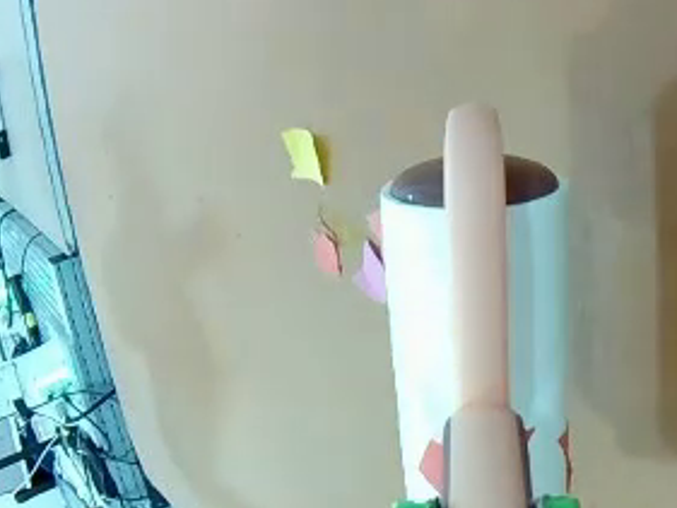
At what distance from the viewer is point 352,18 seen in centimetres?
33.6

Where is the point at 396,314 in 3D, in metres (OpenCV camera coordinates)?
(0.013, 0.013, 0.193)

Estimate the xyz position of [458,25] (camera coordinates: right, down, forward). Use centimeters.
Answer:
(3.8, -7.6, 28.3)

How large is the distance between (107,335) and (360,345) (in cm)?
54.2

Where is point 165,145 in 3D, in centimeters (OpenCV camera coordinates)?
(-11.4, -7.1, 56.5)

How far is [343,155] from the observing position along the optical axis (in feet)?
1.209

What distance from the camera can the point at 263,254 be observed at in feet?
1.538

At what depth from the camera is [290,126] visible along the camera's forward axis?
405 millimetres

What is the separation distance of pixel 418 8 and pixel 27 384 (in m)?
1.708

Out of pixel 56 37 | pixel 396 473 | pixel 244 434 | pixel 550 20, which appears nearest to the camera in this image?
pixel 550 20

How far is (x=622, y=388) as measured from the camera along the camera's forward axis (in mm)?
259

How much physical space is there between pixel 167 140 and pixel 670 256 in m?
0.392

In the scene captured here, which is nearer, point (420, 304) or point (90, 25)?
point (420, 304)

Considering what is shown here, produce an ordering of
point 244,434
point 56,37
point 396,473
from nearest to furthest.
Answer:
point 396,473 < point 244,434 < point 56,37

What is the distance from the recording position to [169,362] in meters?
0.699

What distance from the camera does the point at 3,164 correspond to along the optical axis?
7.546 ft

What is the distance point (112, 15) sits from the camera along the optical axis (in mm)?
603

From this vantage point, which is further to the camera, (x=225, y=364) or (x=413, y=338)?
(x=225, y=364)

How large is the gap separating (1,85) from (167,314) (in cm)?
160.3

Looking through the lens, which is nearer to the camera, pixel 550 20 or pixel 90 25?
pixel 550 20

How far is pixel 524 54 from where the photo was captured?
0.854 feet

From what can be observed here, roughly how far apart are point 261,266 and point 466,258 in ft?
1.041

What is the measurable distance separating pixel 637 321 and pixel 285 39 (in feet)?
0.707
